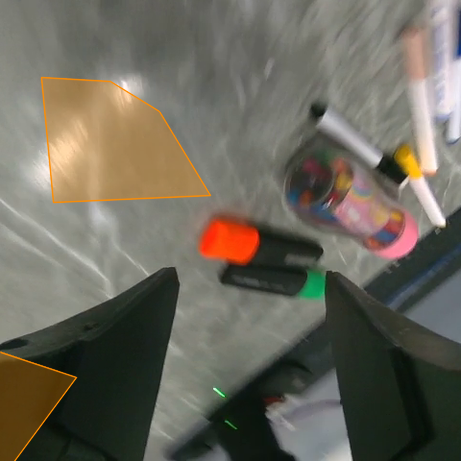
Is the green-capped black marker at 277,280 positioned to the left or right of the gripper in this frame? right
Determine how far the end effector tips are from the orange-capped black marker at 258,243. 10.5 centimeters
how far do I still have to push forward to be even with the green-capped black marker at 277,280 7.7 centimeters
